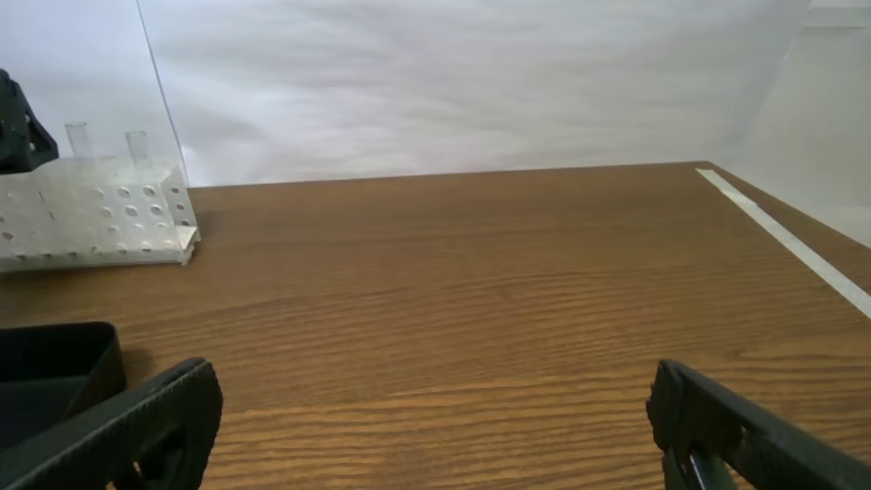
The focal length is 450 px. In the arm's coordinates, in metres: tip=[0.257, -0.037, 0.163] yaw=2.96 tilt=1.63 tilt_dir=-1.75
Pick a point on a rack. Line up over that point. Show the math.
Rack: pixel (94, 211)
Where the gripper would land: below the picture
Gap right in the picture ≈ -0.329 m
Gap up in the picture ≈ 0.270 m
Picture right, in the arm's axes = (cos(yaw), sin(yaw)) = (cos(2.96), sin(2.96)) = (-0.984, 0.181)
Picture up, in the arm's axes = (-sin(yaw), cos(yaw)) = (-0.181, -0.984)
Move = gap right × picture right + gap up × picture up = -0.329 × (-0.984, 0.181) + 0.270 × (-0.181, -0.984) = (0.275, -0.325) m
Target = tip + move = (0.257, -0.037) + (0.275, -0.325) = (0.532, -0.362) m
Length of the move = √(0.275² + (-0.325)²) = 0.426 m
Already lined up (within 0.02 m)? 0.426 ≥ 0.02, so no
